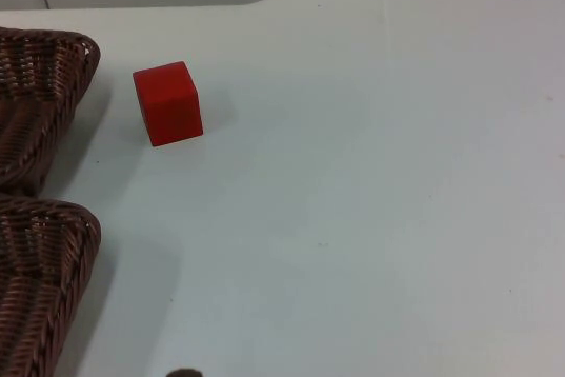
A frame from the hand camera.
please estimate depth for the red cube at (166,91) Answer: Around 55.6 centimeters.
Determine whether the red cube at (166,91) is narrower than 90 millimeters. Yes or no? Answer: Yes
